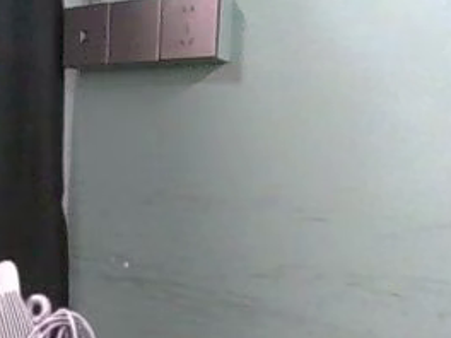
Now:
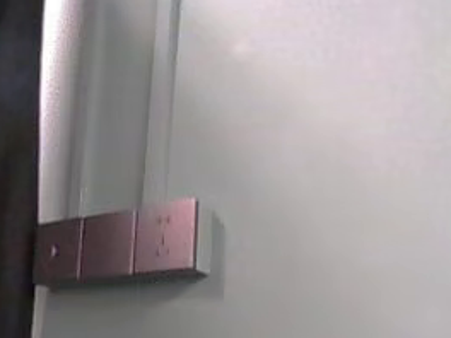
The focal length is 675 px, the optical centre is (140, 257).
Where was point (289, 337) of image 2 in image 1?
[299, 120]
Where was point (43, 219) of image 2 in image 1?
[69, 3]
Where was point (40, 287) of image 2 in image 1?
[70, 70]
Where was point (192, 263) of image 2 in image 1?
[214, 52]
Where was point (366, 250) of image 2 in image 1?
[373, 43]
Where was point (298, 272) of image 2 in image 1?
[310, 62]
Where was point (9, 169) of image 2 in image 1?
out of view
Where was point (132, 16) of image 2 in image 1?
out of view
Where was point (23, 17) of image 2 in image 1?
out of view
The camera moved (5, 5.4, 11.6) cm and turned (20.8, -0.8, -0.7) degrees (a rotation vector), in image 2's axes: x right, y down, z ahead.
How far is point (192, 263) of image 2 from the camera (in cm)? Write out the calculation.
Same point in image 1: (214, 52)
Lens distortion: small
With the camera's turn undone = (214, 52) rotated by (-20.8, 0.8, 0.7) degrees = (221, 304)
Parallax in y = 304 - 263 = 41 px
Pixels from centre = 304 - 257 = 47 px
Depth = (focal length * move down - pixels from centre * move ahead) / parallax = (675 * 5.4 - 47 * 11.6) / 41 = (3645 - 545.2) / 41 = 3099.8 / 41 = 75.6 cm
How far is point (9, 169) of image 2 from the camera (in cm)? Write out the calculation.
Same point in image 1: out of view, so can't triangulate
Depth ≈ 95.8 cm
